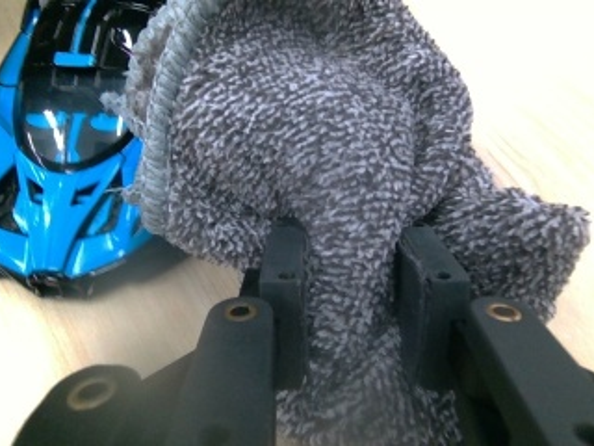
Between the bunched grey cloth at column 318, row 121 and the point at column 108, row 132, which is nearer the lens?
The bunched grey cloth at column 318, row 121

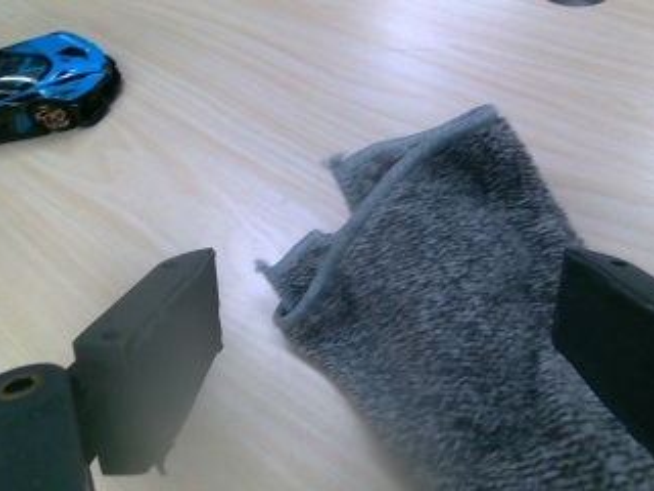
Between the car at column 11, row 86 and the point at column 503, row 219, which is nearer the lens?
The point at column 503, row 219

